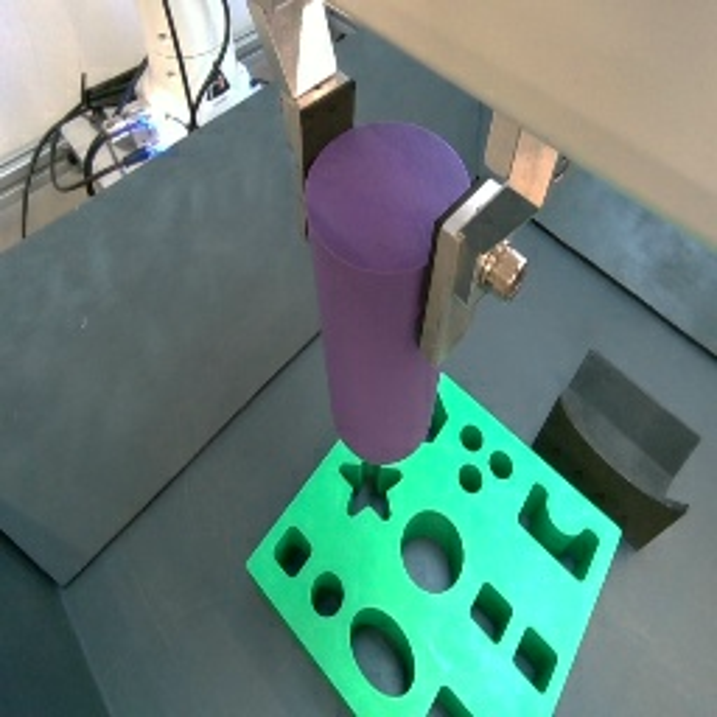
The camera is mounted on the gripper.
the purple cylinder @ (x=382, y=281) distance from viewpoint: 4.6 inches
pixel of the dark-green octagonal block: Can't see any dark-green octagonal block
pixel (x=242, y=480) observed depth: 17.4 inches
pixel (x=110, y=390) depth (from camera): 15.0 inches
